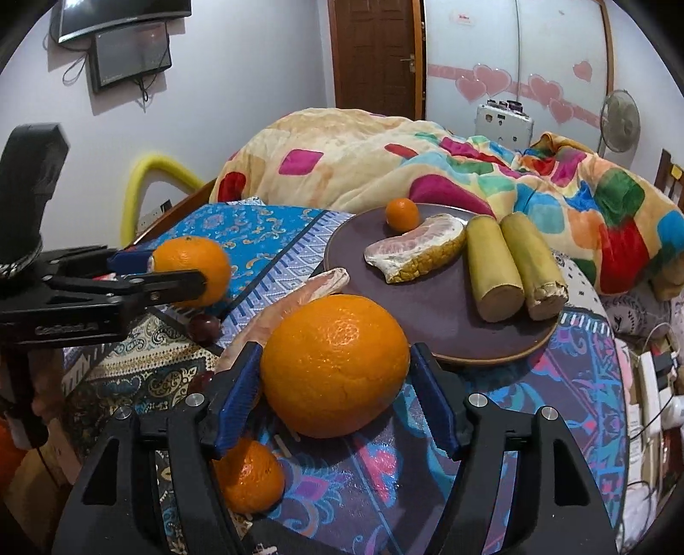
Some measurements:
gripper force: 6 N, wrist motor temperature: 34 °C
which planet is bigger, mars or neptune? neptune is much bigger than mars.
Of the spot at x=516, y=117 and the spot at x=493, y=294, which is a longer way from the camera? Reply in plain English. The spot at x=516, y=117 is the more distant one.
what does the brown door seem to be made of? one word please wood
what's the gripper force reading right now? the gripper force is 6 N.
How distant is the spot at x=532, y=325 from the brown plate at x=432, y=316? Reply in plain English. Somewhere around 7.4 cm.
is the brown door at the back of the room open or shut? it looks shut
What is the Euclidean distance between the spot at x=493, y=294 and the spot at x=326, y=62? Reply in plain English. Just about 288.5 cm.
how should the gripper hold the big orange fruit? gently, so it doesn't bruise
